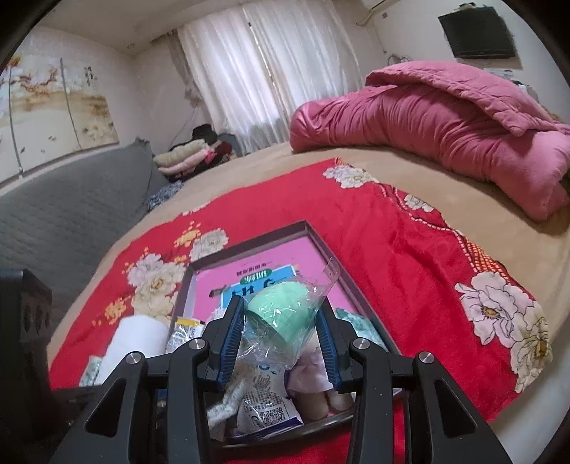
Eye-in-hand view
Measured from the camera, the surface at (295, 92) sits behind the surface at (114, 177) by 1.3 meters.
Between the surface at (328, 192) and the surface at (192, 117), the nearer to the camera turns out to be the surface at (328, 192).
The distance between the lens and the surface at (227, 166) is 1.5 meters.
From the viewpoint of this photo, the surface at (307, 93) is 2.4 meters away.
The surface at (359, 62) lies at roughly 2.2 meters from the camera.
